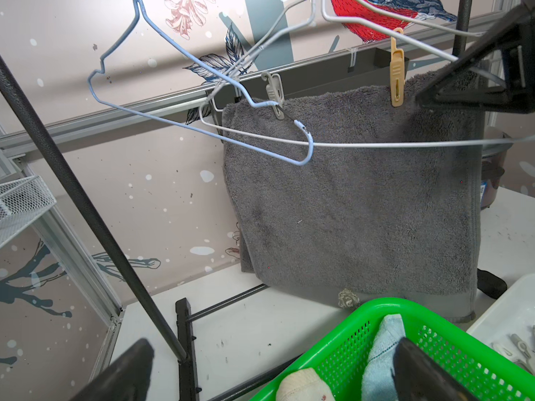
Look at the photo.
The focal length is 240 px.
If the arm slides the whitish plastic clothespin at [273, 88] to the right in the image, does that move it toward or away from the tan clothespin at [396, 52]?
Toward.
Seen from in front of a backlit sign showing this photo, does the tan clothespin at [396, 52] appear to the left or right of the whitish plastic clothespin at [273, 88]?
Right.
